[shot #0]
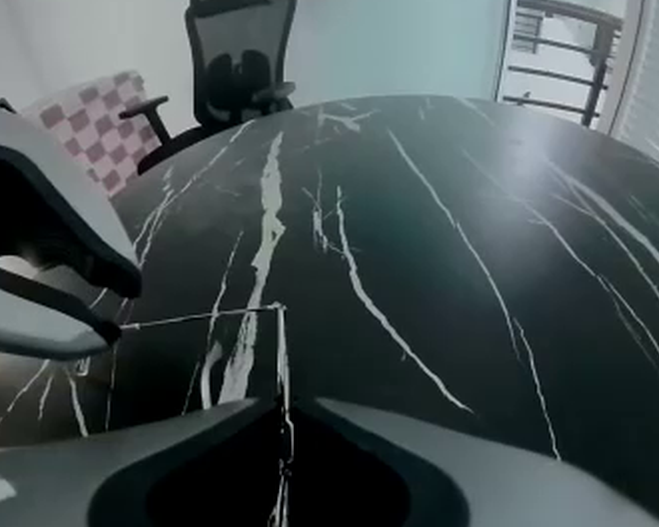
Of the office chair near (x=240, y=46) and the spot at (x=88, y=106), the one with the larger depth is the office chair near (x=240, y=46).
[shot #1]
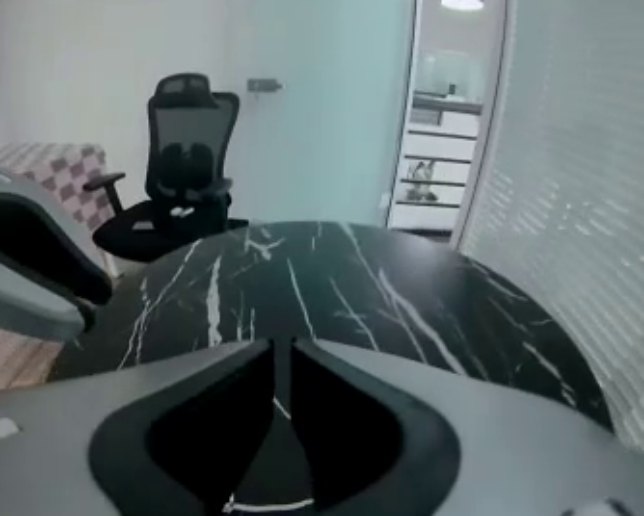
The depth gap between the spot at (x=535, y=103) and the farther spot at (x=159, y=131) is seven hundred forty-two millimetres.
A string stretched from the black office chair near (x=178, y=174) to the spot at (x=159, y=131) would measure two hundred fifty-eight millimetres.
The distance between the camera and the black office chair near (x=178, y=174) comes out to one thousand three hundred fifty-six millimetres.
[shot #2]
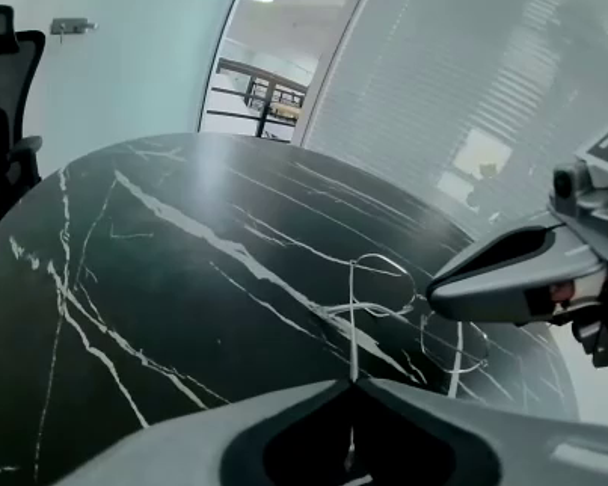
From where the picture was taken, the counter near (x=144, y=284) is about one hundred forty-four millimetres away.
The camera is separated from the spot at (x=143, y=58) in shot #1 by one thousand two hundred seventy-one millimetres.
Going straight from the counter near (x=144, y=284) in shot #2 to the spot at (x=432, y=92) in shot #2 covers seven hundred eighty millimetres.
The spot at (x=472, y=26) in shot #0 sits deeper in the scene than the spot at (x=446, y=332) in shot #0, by nine hundred twenty millimetres.
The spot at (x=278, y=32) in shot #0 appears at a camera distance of one thousand seven millimetres.
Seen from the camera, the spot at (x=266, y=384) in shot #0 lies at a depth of one hundred forty-eight millimetres.
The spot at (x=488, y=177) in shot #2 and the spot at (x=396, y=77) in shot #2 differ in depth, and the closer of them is the spot at (x=488, y=177) in shot #2.
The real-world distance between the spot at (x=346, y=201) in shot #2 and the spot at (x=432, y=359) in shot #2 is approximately two hundred eighty-four millimetres.
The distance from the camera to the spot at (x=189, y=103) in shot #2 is one thousand two hundred ninety millimetres.
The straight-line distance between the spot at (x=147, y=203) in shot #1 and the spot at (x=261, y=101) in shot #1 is eight hundred fifty-five millimetres.
